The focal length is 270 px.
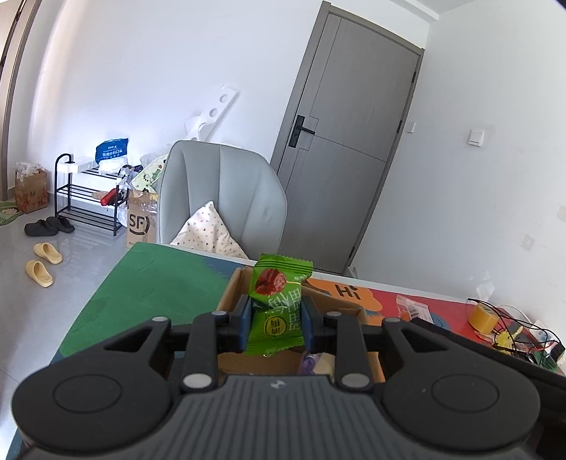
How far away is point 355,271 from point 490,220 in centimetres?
126.6

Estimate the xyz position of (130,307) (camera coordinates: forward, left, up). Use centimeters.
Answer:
(30.8, 20.2, -10.3)

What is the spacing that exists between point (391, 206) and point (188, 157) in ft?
4.847

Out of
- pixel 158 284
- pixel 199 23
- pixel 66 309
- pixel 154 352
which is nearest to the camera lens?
pixel 154 352

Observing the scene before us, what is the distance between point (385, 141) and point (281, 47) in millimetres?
1020

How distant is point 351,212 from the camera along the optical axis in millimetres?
2056

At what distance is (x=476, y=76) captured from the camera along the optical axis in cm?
103.6

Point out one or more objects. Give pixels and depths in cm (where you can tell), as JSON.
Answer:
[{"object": "green snack packet", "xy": [276, 304], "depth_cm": 13.8}, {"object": "open cardboard box", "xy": [229, 292], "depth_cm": 25.9}, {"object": "grey armchair", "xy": [226, 198], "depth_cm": 90.1}, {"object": "purple wrapper", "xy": [310, 362]}, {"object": "clear small packet", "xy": [413, 306]}]

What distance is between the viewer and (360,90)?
5.558 feet

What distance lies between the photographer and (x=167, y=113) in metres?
1.623

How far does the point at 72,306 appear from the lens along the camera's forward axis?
3.291 feet

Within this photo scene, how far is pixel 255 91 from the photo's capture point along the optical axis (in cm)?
164.0

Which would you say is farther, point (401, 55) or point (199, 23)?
point (401, 55)

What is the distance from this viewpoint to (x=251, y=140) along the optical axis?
176.8 cm

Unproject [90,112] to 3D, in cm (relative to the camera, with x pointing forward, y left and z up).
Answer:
(151.5, 145.4, 91.3)

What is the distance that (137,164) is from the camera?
1.698 metres

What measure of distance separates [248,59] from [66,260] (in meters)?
1.753

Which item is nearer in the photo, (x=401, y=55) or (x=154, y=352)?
(x=154, y=352)
